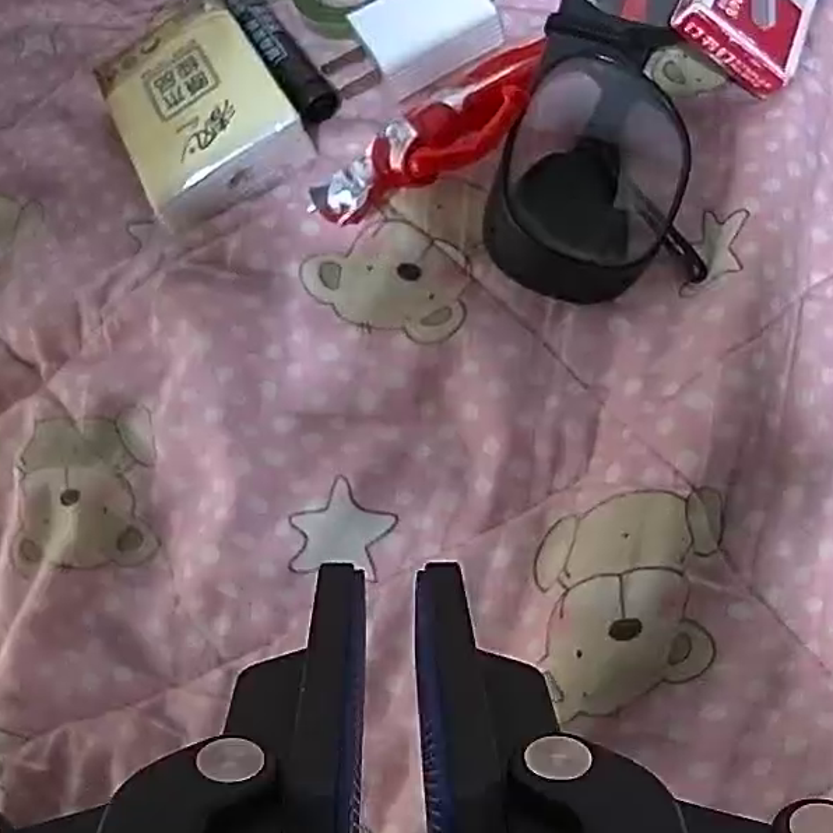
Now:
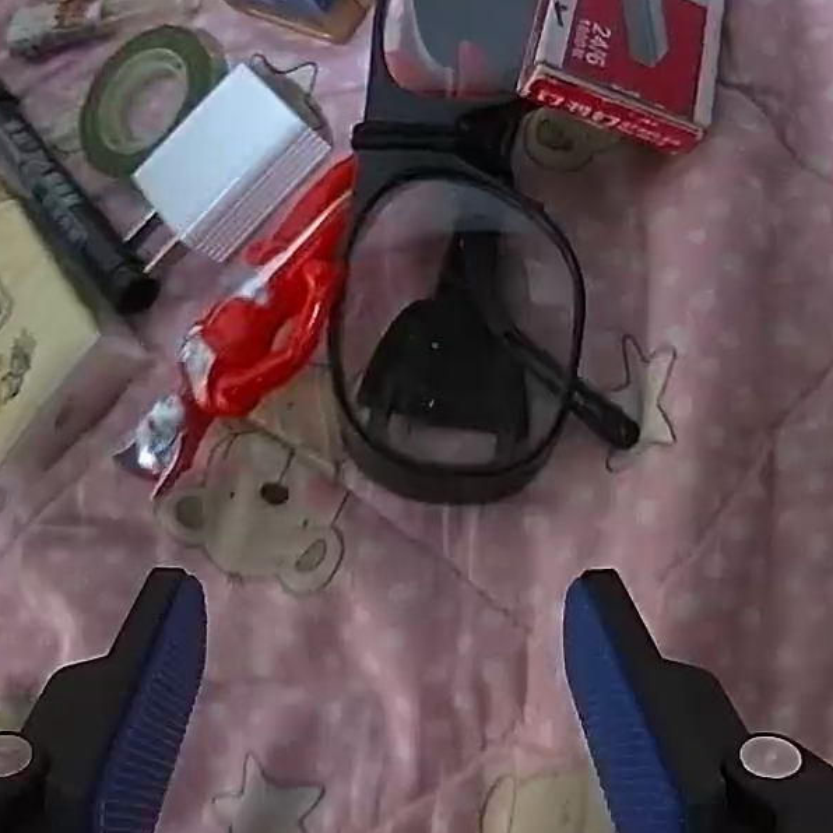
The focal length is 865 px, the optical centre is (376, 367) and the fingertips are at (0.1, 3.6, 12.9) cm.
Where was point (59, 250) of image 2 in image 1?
[263, 56]
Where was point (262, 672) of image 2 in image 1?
[365, 410]
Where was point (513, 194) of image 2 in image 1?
[654, 88]
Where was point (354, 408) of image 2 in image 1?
[512, 201]
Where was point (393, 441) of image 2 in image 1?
[533, 230]
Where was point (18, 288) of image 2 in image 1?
[226, 71]
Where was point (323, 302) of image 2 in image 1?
[508, 118]
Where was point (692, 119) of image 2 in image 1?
[782, 71]
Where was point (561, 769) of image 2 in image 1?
[626, 493]
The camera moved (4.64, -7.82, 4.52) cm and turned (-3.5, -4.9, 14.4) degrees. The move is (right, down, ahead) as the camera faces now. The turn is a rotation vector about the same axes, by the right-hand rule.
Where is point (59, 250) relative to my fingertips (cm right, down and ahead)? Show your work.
Match in image 1: (263, 56)
Lens distortion: noticeable, but triangulation still works here
Without the rotation = (263, 56) rotated by (3.5, 4.9, -14.4) degrees = (254, 29)
Parallax in y = 29 - 250 = -221 px
Pixels from centre = 29 - 367 = -338 px
Depth = (focal length * move down - pixels from centre * move ahead) / parallax = (865 * (-7.82) - (-338) * 4.52) / (-221) = (-6764.3 - (-1527.76)) / (-221) = -5236.54 / (-221) = 23.7 cm
Right of the camera ~ -9.2 cm
Down from the camera ~ -3.4 cm
From the fingertips = (right, down, depth) - fingertips = (-9.2, -3.4, 23.7) - (0.1, 3.6, 12.9) = (-9.3, -7.0, 10.8) cm
Between the fingers? no
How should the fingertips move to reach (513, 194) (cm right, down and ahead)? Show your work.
Match in image 1: (654, 88)
Lens distortion: too large to triangulate
Estimated depth ~ 17.3 cm
Right of the camera = (x - centre x) * depth / focal length = (513 - 376) * 17.3 / 865 = 2.7 cm
Down from the camera = (y - centre y) * depth / focal length = (194 - 367) * 17.3 / 865 = -3.5 cm
From the fingertips = (right, down, depth) - fingertips = (2.7, -3.5, 17.3) - (0.1, 3.6, 12.9) = (2.6, -7.1, 4.4) cm
Between the fingers? no
